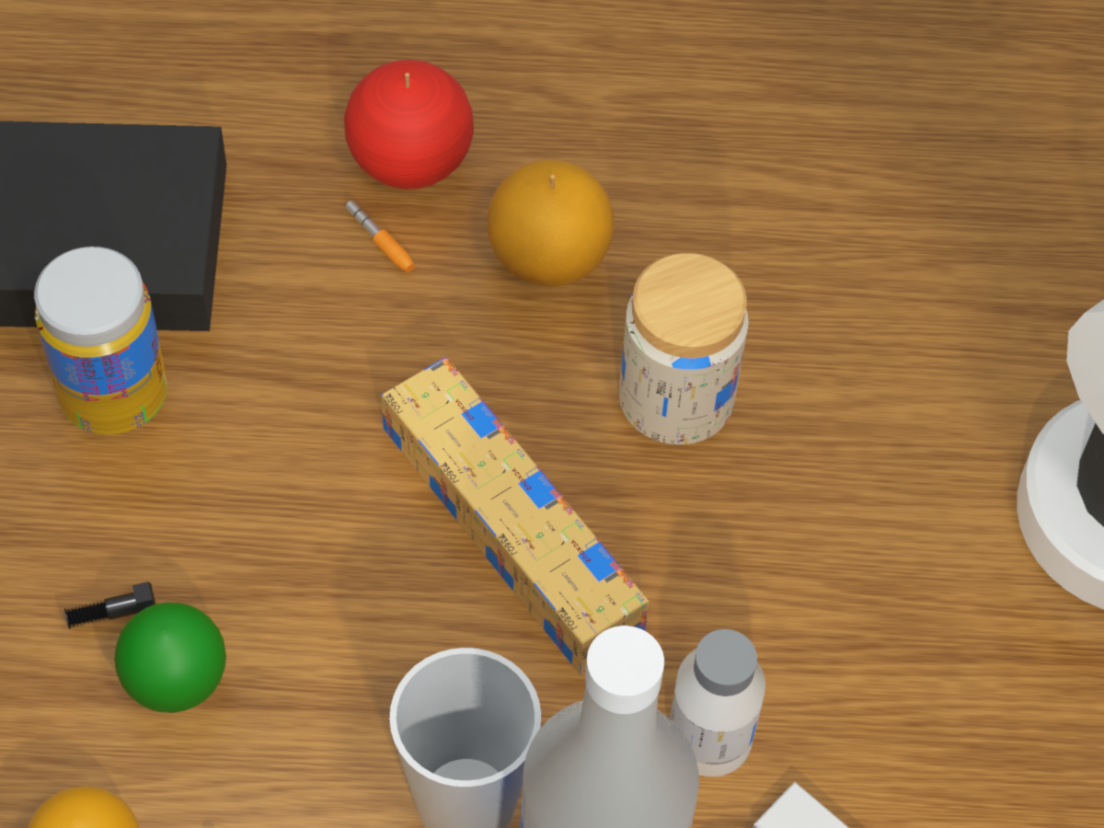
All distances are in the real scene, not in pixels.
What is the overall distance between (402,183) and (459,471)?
0.670ft

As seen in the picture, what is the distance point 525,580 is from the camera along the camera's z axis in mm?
1248

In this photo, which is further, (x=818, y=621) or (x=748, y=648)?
(x=818, y=621)

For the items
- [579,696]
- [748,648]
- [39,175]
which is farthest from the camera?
[39,175]

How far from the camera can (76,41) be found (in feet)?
4.825

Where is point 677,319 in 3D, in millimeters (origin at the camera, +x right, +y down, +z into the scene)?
(66, -50, 1250)

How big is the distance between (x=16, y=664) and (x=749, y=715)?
0.387m

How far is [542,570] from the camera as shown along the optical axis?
1.243 meters

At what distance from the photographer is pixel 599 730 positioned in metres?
0.953

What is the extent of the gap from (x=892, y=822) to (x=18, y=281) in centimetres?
56.2

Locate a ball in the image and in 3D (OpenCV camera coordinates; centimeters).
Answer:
(170, 657), at (-19.2, 12.2, 119.4)

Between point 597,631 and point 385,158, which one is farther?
point 385,158

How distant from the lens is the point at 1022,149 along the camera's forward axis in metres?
1.447

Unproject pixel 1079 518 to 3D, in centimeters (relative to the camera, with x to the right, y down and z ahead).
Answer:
(28.2, 5.6, 127.2)

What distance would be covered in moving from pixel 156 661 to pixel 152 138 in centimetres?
34.5

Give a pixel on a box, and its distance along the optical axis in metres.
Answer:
[511,511], 1.261 metres

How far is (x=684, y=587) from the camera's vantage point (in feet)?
4.209

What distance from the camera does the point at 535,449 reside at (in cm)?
132.6

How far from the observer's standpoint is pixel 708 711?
1.167 metres
